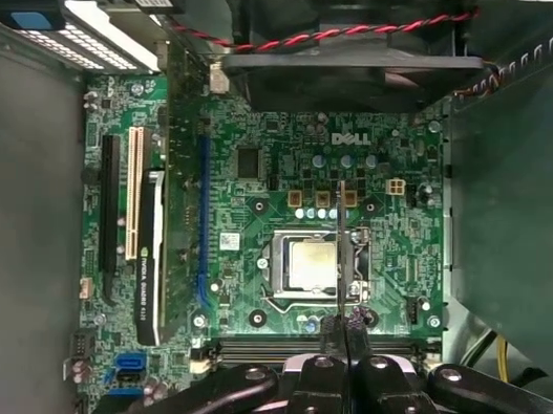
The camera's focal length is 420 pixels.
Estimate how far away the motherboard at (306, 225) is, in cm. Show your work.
Actual size ≈ 24.2 cm
Endpoints: (83, 227), (441, 225)
Apparent size = √((441 - 83)² + (227 - 225)²) = 358 px
Distance from the camera = focal length × actual size / apparent size = 420 × 24.2 / 358 = 28.4 cm
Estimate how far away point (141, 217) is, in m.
0.211
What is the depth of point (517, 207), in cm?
19.7
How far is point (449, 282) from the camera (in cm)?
29.0
